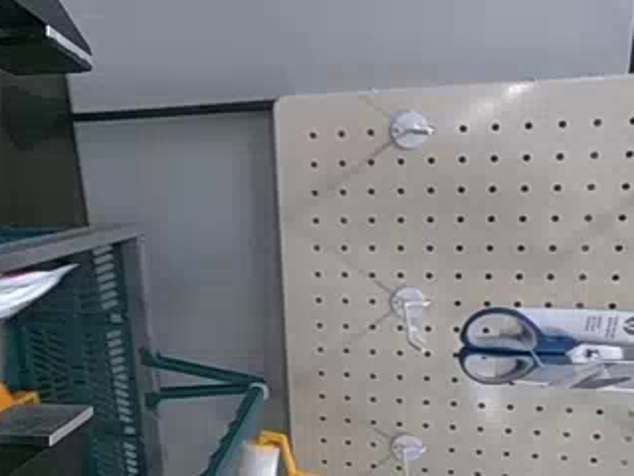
How far does the camera sit from point (518, 135)? Answer in a sentence.

Point (518, 135) appears at a camera distance of 15.9 inches.

What's the camera depth reading for point (434, 415)? Answer in a sentence.

Point (434, 415) sits 18.6 inches from the camera.

What's the depth to point (197, 118)? Answer in a sentence.

Relative to the camera, point (197, 118) sits at a depth of 18.9 inches.

In three-dimensional space, how far apart are point (518, 135) and point (171, 227)? Answer in a sentence.

The vector from point (518, 135) to point (171, 227) has a length of 15.2 inches.

Tell me the distance from the viewpoint to point (171, 227). Answer in a sentence.

Along the camera's viewing axis, point (171, 227) is 20.2 inches out.

What is the depth value of point (609, 451)? Answer in a sentence.

The distance between the lens and point (609, 451) is 17.8 inches.

What is the depth value of point (139, 189)? Answer in a sentence.

Relative to the camera, point (139, 189) sits at a depth of 20.1 inches.

how far away is point (371, 451) from the camera in this shot
Answer in a sentence.

Relative to the camera, point (371, 451) sits at a depth of 19.4 inches.

